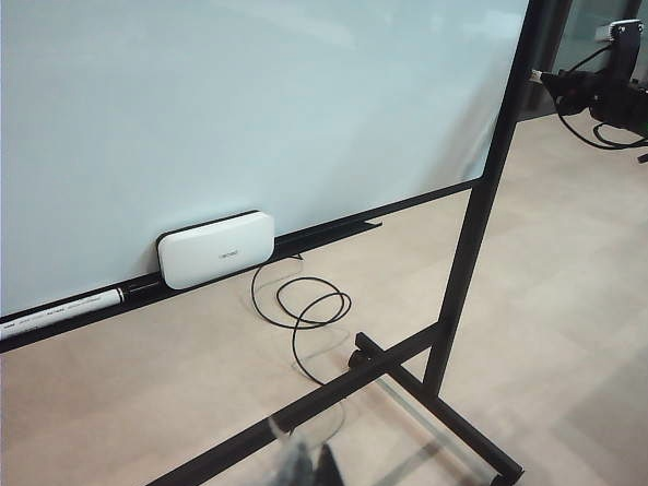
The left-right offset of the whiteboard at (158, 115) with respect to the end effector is 18 cm to the left.
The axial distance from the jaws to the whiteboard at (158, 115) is 40 cm.
